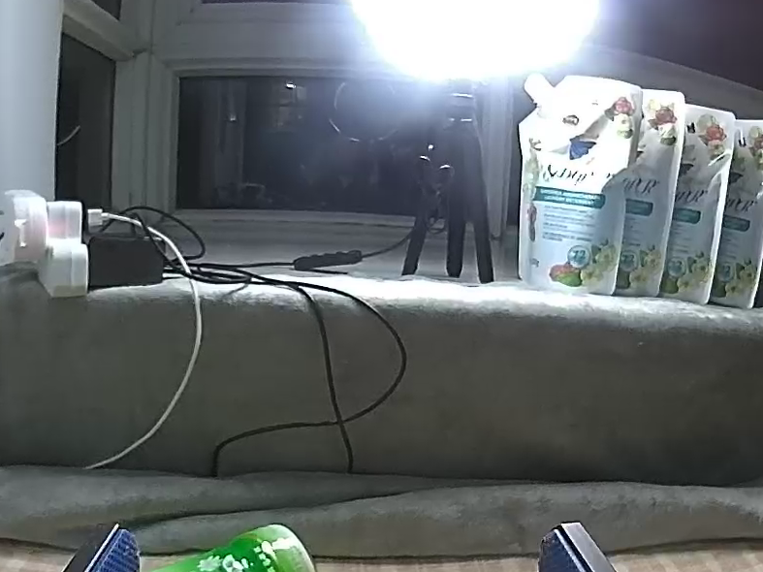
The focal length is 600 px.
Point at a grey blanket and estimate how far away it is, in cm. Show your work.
Pixel: (342, 514)
Endpoints: (394, 477), (394, 557)
Span in the image = 557 − 477 = 80 px
True span ≈ 6.2 cm
Distance from the camera = focal length × true span ÷ span in the image = 600 × 6.2 ÷ 80 = 46.5 cm
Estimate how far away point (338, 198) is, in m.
1.19
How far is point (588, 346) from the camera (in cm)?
44.7
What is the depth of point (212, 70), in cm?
104.8
